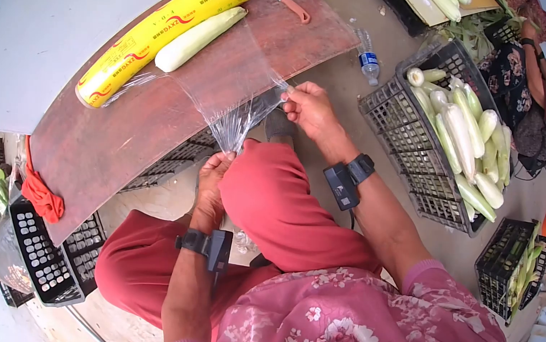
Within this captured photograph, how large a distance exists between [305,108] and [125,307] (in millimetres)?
440

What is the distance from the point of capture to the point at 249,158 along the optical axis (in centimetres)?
24.7

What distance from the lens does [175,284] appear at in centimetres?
28.5

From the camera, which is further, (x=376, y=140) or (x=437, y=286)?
(x=376, y=140)

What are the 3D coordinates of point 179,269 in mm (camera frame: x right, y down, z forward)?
(-149, 157, 304)

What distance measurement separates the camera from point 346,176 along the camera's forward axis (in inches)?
12.46

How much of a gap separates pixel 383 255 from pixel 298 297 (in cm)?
15.4

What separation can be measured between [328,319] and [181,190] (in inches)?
24.72

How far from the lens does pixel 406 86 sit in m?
0.395

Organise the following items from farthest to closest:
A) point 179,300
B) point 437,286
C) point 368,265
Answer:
point 368,265, point 179,300, point 437,286

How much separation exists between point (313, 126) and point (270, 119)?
30.9 centimetres

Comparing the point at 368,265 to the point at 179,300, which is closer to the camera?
the point at 179,300

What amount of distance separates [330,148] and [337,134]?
1.05 inches

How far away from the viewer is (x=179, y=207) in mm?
699

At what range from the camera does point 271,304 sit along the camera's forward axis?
0.253 meters

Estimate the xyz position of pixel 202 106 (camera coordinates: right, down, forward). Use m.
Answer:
(-0.132, -0.122, 0.389)

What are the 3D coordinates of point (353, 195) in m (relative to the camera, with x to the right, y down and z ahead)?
(0.120, 0.035, 0.313)

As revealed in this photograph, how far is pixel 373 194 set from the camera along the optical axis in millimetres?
317

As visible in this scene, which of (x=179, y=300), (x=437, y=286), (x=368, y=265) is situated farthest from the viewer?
(x=368, y=265)

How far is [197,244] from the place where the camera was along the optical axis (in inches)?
13.28

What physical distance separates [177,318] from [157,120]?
1.183 ft

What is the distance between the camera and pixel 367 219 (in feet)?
1.064

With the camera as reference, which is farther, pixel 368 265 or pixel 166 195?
pixel 166 195
